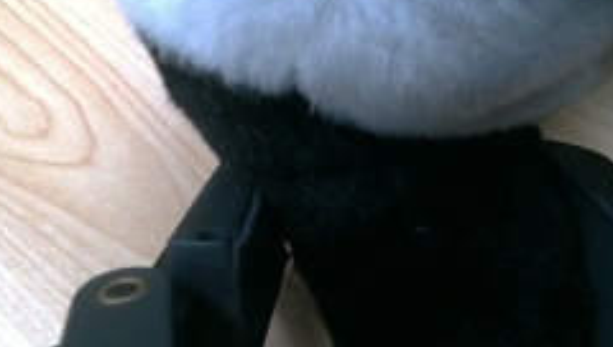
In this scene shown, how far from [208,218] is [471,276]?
0.117 feet

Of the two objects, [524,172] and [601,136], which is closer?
[524,172]

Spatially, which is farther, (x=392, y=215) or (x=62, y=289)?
(x=62, y=289)

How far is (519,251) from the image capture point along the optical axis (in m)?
0.072

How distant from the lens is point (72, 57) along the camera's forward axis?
14.7cm

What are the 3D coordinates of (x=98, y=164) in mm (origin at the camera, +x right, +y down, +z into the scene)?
(-46, -2, 130)

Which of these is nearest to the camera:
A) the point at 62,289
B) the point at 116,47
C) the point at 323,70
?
the point at 323,70

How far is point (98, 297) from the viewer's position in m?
0.066

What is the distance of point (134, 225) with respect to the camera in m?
0.122

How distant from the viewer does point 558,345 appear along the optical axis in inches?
2.92

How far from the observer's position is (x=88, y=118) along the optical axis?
0.137 m

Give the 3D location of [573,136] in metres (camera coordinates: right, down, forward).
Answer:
(0.064, -0.009, 0.128)

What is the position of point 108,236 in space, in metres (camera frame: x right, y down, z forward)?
(-0.041, 0.013, 0.121)

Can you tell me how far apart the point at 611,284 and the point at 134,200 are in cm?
9.5

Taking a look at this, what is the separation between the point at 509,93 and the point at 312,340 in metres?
0.063

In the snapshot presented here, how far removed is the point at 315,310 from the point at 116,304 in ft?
0.172

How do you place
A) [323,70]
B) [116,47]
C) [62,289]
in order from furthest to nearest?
[116,47]
[62,289]
[323,70]

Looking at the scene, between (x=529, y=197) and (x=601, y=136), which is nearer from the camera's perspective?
(x=529, y=197)

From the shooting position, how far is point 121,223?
0.122 metres

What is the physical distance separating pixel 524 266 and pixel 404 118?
28mm

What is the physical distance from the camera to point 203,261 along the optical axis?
70 millimetres

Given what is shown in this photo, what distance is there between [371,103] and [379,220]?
0.057 feet

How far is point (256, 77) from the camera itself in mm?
58
